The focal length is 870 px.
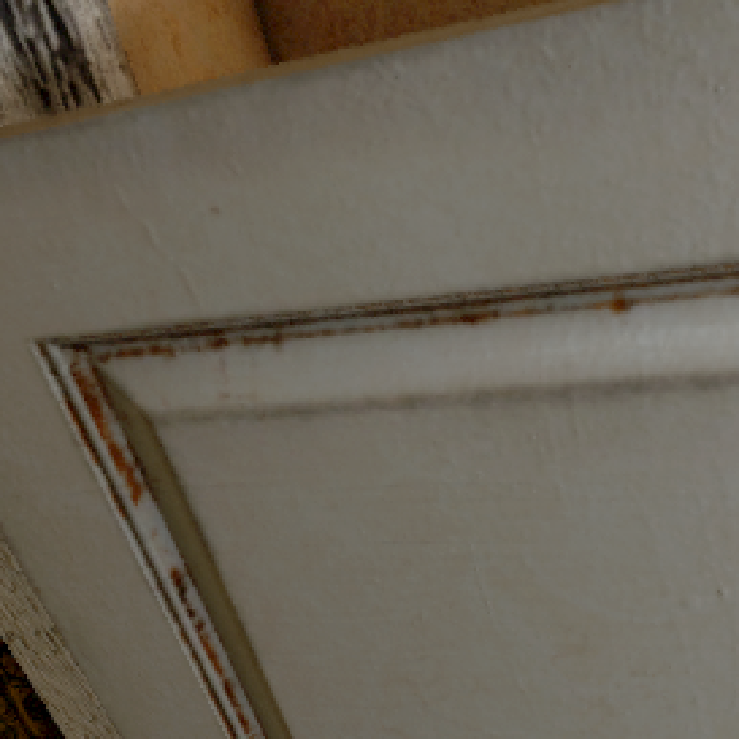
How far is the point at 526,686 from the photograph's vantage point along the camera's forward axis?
689 millimetres

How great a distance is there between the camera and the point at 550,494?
0.59 m

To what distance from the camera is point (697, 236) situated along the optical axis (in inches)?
18.8

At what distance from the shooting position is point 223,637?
2.65 feet

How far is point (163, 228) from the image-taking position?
0.59 m

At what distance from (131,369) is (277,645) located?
279 mm

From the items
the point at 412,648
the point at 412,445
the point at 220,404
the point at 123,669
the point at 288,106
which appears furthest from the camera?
the point at 123,669

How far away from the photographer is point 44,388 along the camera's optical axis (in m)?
0.69

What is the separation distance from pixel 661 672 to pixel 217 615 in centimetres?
39

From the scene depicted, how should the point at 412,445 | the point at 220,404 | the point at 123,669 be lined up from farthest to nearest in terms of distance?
1. the point at 123,669
2. the point at 220,404
3. the point at 412,445

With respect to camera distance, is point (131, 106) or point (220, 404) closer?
point (131, 106)

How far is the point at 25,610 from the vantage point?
2.99ft

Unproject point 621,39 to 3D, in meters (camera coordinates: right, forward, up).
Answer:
(0.13, 0.44, 0.16)

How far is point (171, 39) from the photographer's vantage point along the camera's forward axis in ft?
3.19

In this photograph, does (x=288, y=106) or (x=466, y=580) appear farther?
(x=466, y=580)

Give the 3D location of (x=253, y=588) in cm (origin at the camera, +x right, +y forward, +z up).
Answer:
(-10, 73, -19)

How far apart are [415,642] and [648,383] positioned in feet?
1.02

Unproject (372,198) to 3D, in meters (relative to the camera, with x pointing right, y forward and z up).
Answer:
(0.00, 0.53, 0.10)

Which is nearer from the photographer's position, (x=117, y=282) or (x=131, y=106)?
(x=131, y=106)

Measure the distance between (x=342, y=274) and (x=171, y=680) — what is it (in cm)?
49

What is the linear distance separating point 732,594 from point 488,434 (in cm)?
21

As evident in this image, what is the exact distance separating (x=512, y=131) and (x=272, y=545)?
38cm

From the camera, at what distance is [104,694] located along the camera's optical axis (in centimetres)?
89
